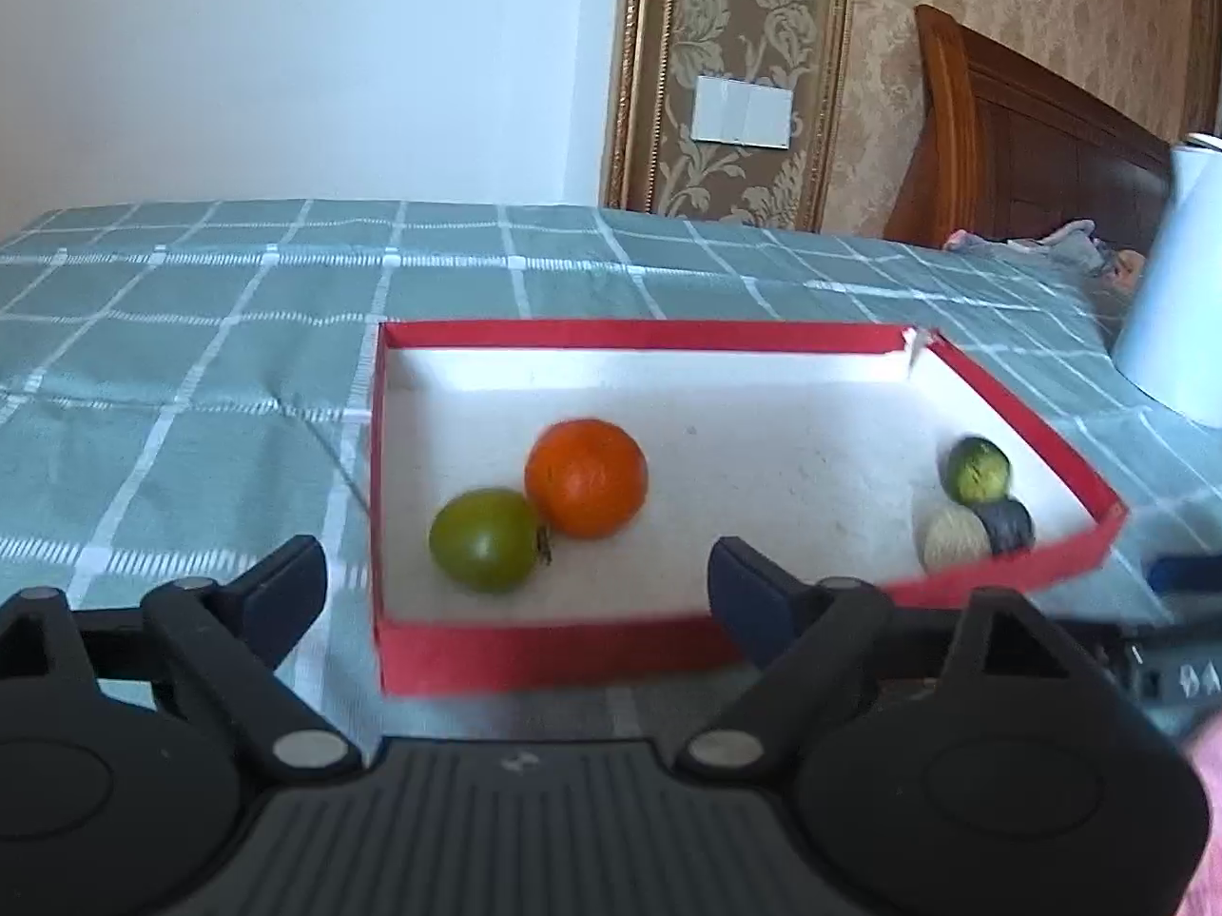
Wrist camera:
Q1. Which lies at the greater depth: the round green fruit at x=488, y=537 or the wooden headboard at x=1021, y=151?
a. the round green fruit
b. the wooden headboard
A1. b

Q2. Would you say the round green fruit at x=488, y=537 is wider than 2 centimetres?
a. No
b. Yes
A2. b

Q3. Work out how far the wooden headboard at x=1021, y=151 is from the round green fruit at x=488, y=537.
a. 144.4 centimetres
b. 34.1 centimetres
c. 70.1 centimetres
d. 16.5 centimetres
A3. a

